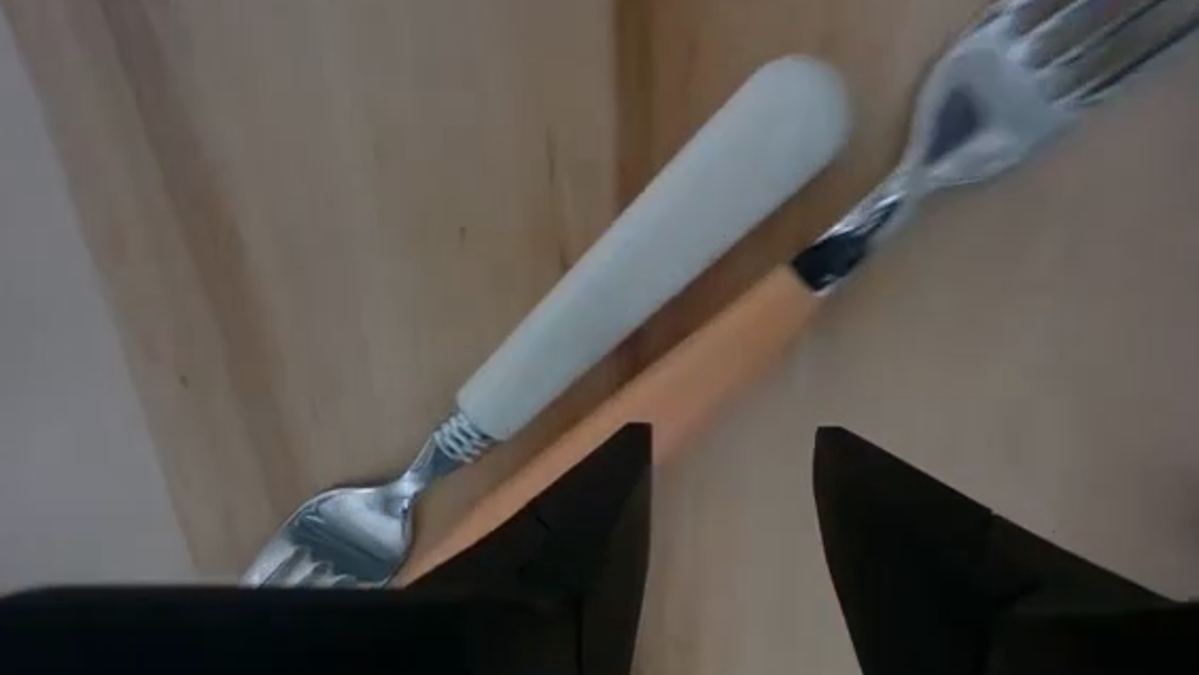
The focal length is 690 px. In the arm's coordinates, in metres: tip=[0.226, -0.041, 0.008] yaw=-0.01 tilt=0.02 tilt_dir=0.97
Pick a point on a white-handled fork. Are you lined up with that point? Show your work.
White-handled fork: pixel (661, 255)
Where the gripper would land: (735, 402)
Offset right in the image ≈ -0.013 m
Offset up in the image ≈ 0.030 m
Image right, in the arm's axes = (cos(yaw), sin(yaw)) = (cos(-0.01), sin(-0.01)) = (1.000, -0.010)
Image up, in the arm's axes = (-sin(yaw), cos(yaw)) = (0.010, 1.000)
Move = offset right * image right + offset up * image up = -0.013 * (1.000, -0.010) + 0.030 * (0.010, 1.000) = (-0.013, 0.030) m
New position = tip + move = (0.226, -0.041) + (-0.013, 0.030) = (0.213, -0.011) m
Distance to move = sqrt((-0.013)^2 + 0.030^2) = 0.033 m
Lined up (within 0.02 m)? 0.033 >= 0.02, so no
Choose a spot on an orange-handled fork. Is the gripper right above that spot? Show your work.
Orange-handled fork: pixel (733, 338)
Where the gripper would land: (735, 402)
Offset right in the image ≈ -0.001 m
Offset up in the image ≈ 0.016 m
Image right, in the arm's axes = (cos(yaw), sin(yaw)) = (cos(-0.01), sin(-0.01)) = (1.000, -0.010)
Image up, in the arm's axes = (-sin(yaw), cos(yaw)) = (0.010, 1.000)
Move = offset right * image right + offset up * image up = -0.001 * (1.000, -0.010) + 0.016 * (0.010, 1.000) = (-0.001, 0.016) m
New position = tip + move = (0.226, -0.041) + (-0.001, 0.016) = (0.225, -0.025) m
Distance to move = sqrt((-0.001)^2 + 0.016^2) = 0.016 m
Lined up (within 0.02 m)? 0.016 < 0.02, so yes
